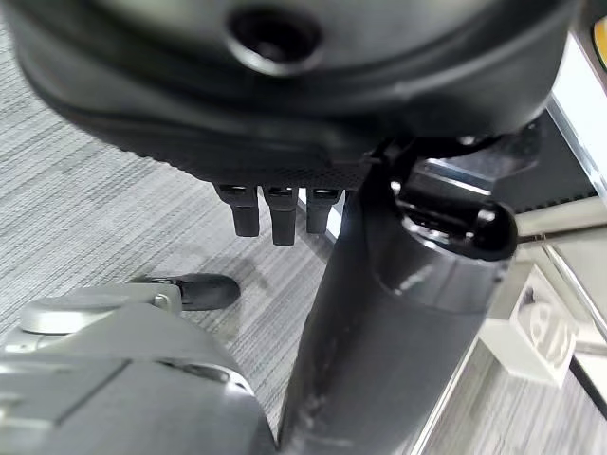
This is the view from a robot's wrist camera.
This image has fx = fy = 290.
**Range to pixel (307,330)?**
9.3 centimetres

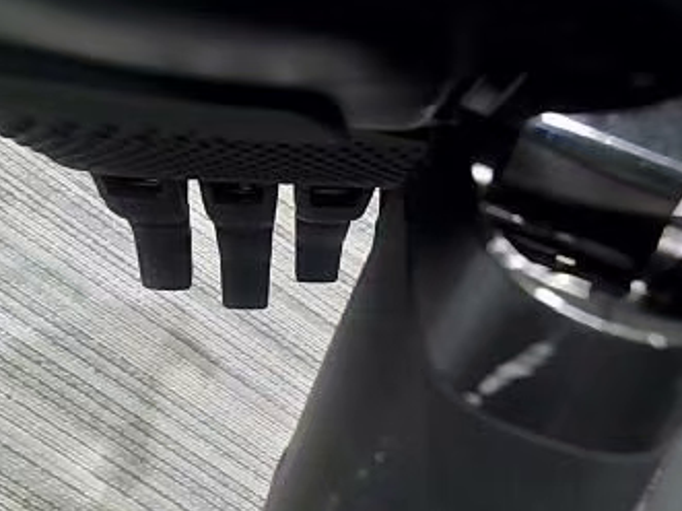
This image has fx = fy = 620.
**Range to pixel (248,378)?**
58.9 centimetres

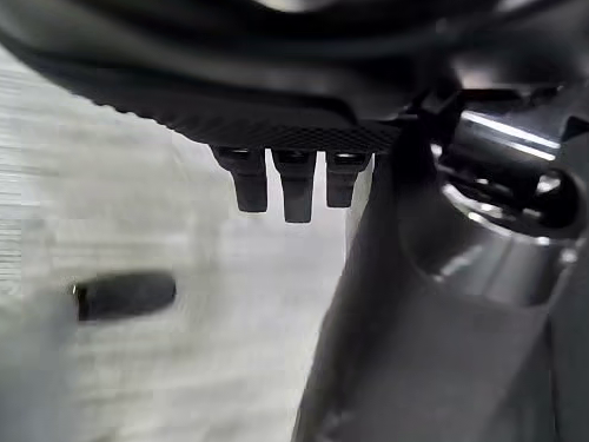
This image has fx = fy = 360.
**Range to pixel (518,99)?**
5.6 centimetres

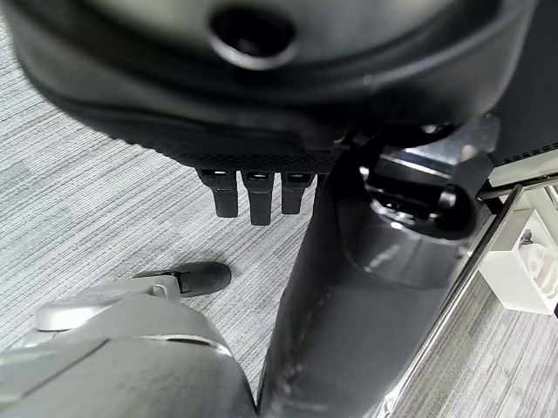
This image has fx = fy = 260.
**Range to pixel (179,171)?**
61.5 centimetres

